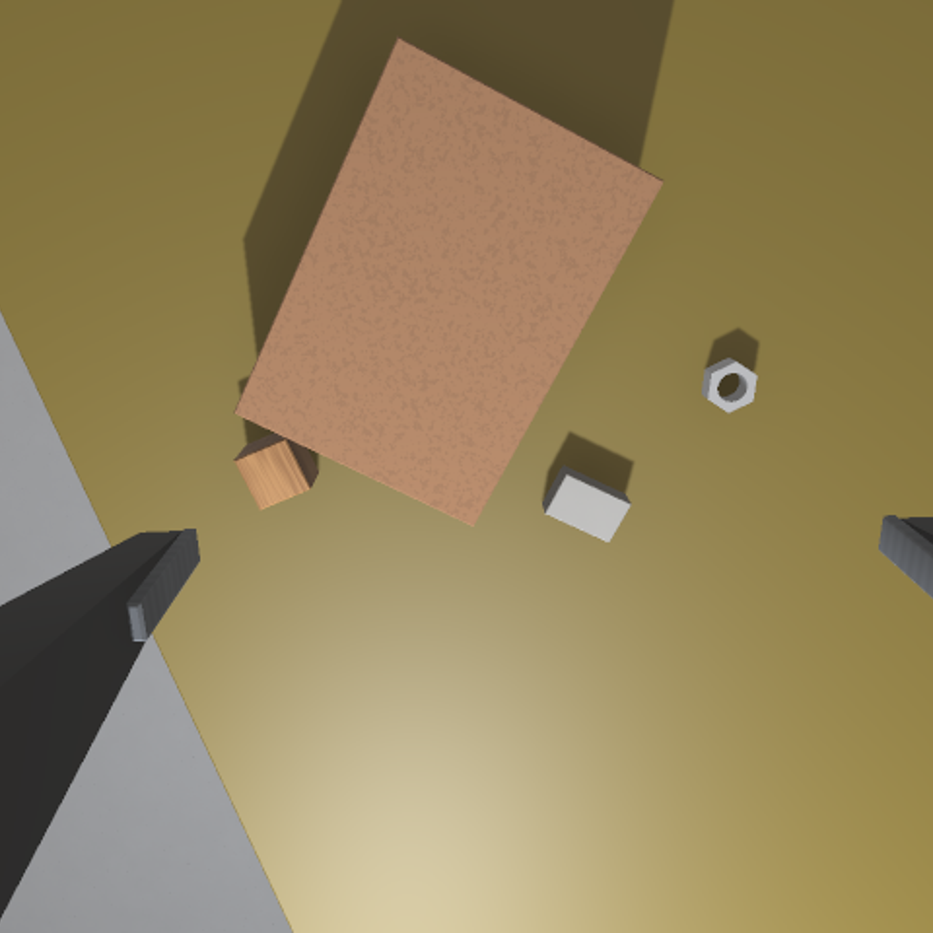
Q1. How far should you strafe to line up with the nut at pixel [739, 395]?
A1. Around 14.9 cm right.

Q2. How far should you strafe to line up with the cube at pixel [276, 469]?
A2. Around 11.4 cm left.

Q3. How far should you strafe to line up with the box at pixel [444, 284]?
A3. Around 1.9 cm left.

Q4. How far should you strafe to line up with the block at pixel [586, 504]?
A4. Around 6.4 cm right.

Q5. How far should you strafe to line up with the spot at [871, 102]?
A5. Around 20.3 cm right.

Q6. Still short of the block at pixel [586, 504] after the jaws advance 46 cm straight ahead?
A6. No.

